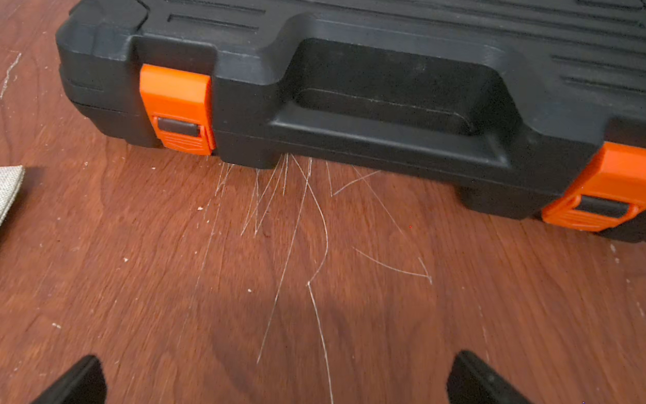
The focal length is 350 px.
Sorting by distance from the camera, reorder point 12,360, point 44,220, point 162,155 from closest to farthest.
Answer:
point 12,360, point 44,220, point 162,155

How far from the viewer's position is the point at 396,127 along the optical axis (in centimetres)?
18.1

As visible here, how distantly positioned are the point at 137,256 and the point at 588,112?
0.734 ft

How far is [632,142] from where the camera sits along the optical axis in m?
0.174

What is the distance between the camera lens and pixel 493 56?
18.5 centimetres

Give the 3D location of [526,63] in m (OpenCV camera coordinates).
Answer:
(0.098, -0.064, 0.181)

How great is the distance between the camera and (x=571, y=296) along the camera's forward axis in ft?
0.672

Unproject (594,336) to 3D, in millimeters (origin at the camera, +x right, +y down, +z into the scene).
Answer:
(132, 61, 195)

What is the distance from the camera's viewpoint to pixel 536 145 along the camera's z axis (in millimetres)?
170

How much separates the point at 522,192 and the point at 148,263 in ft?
0.646

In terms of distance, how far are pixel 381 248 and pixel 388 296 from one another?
0.083 ft

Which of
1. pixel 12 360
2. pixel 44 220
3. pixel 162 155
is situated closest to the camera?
pixel 12 360

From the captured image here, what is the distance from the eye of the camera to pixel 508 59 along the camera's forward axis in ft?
0.602

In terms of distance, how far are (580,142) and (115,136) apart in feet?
0.788

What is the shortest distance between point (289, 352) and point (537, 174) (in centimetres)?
14.3

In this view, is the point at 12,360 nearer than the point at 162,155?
Yes

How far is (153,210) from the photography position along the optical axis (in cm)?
18.9

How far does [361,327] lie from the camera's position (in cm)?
17.6

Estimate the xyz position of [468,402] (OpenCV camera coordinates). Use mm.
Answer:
(34, 44, 92)

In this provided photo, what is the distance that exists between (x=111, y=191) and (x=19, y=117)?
3.77 inches

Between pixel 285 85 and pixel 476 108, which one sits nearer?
pixel 285 85

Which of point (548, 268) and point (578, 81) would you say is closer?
point (578, 81)

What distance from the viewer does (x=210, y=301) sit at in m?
0.170
